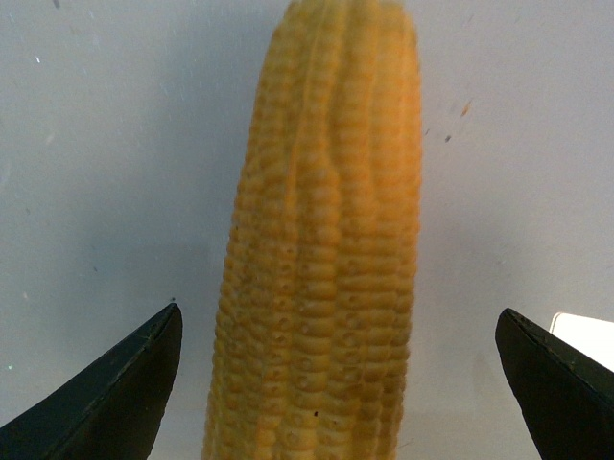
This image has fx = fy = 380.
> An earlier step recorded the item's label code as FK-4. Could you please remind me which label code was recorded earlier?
The recorded label code was FK-4.
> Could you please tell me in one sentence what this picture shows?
The picture shows a yellow-orange ear of corn lying on a pale grey surface, with two dark gripper fingers at the lower edges.
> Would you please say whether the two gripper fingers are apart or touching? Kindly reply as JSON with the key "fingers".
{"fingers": "apart"}
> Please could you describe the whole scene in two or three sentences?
A slightly blurry ear of corn without its husk lies on a pale grey surface marked with small dark specks. Dark gripper fingers come in from the lower left and lower right. Part of a white object with a brownish edge can be seen at the right.
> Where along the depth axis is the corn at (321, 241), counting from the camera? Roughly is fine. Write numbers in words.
Eight centimetres
